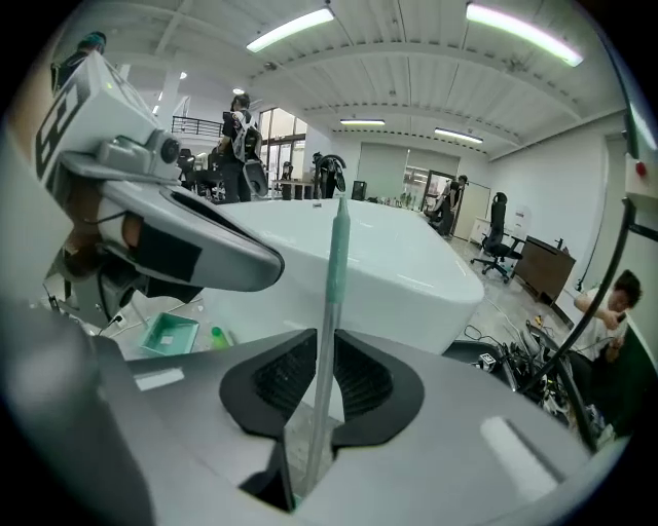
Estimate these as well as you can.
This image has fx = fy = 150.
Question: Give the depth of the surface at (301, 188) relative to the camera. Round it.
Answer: 82 centimetres

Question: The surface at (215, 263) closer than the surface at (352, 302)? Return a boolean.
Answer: true

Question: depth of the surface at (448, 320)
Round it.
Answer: 14 centimetres

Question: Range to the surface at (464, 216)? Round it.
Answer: 358 centimetres

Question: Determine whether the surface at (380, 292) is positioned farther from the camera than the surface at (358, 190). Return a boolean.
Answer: false

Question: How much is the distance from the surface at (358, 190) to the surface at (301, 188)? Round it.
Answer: 443 centimetres

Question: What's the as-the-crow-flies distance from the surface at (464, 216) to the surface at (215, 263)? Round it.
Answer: 550 centimetres

